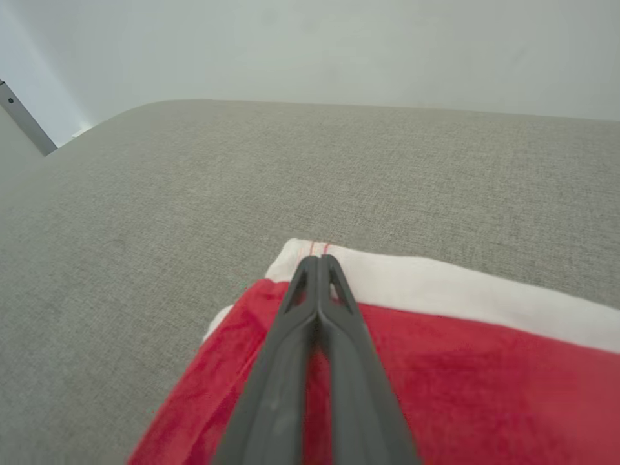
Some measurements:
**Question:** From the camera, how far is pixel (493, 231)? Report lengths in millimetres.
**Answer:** Approximately 145 millimetres

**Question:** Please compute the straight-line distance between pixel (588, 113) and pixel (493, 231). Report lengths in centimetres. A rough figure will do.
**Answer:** Approximately 39 centimetres

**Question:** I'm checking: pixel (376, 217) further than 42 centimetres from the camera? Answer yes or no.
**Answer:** No

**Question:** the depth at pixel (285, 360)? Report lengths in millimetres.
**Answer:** Approximately 68 millimetres

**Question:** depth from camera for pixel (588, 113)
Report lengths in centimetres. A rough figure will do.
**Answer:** Approximately 38 centimetres

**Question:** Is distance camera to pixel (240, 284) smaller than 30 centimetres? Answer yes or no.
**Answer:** Yes

